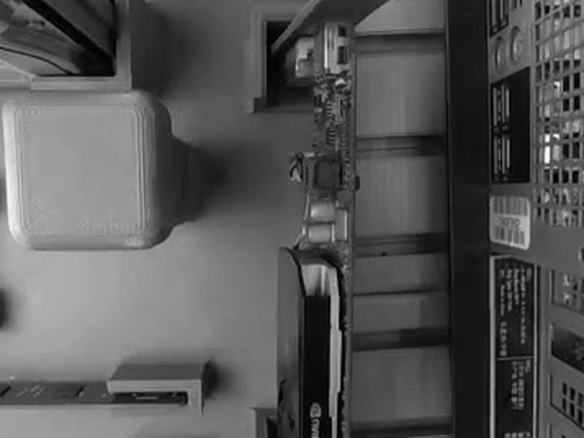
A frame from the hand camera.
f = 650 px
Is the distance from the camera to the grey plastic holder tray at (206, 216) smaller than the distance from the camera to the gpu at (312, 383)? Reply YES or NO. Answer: NO
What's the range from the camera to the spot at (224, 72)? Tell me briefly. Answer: Measured from the camera, the spot at (224, 72) is 25.5 centimeters away.
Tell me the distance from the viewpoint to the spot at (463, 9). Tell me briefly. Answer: From the lens, the spot at (463, 9) is about 24.7 centimeters away.
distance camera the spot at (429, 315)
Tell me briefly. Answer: Measured from the camera, the spot at (429, 315) is 26.8 centimeters away.
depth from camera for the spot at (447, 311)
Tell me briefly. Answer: The camera sees the spot at (447, 311) at a depth of 26.8 centimeters.
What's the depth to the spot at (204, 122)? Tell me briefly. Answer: In camera coordinates, the spot at (204, 122) has a depth of 25.6 centimeters.
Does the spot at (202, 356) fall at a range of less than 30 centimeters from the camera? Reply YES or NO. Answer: YES
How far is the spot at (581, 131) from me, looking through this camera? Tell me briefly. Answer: From the lens, the spot at (581, 131) is about 17.9 centimeters away.
